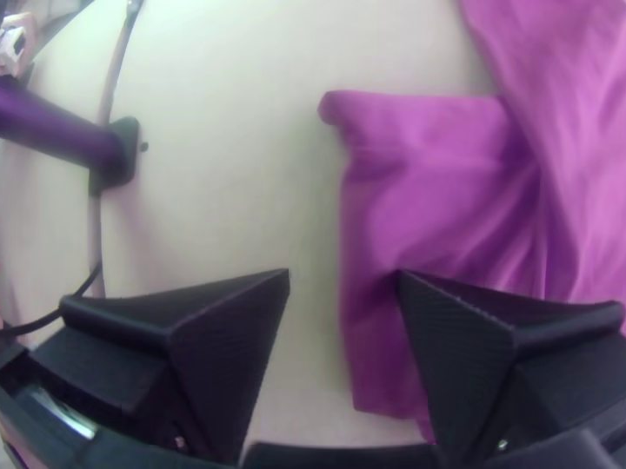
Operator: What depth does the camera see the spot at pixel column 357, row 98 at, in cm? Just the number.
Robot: 11.0
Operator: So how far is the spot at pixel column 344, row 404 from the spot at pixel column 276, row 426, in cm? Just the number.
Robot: 4.1
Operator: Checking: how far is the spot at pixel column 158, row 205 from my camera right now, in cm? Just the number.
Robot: 15.5
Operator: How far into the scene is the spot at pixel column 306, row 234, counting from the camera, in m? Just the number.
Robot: 0.135
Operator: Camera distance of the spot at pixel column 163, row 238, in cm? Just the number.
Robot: 15.3
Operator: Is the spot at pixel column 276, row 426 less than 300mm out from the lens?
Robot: Yes.
